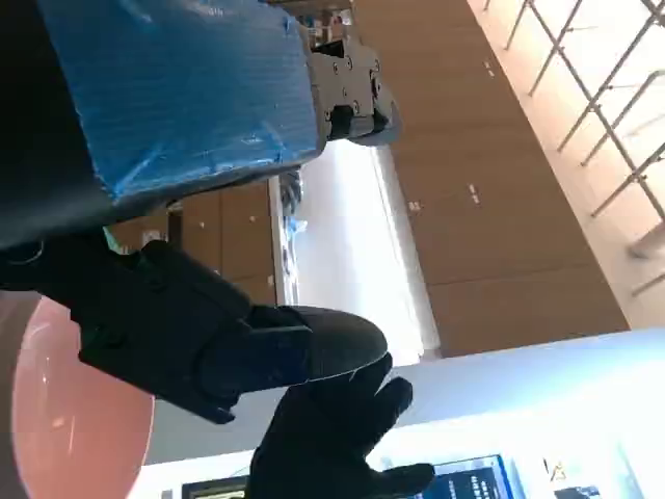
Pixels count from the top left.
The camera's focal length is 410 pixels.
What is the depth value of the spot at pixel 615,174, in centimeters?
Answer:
247 cm, roughly.
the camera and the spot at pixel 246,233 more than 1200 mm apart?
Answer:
yes
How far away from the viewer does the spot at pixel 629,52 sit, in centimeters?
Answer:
240 cm, roughly.
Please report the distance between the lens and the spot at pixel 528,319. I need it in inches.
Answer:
64 in or so.
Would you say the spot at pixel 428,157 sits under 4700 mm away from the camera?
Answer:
yes
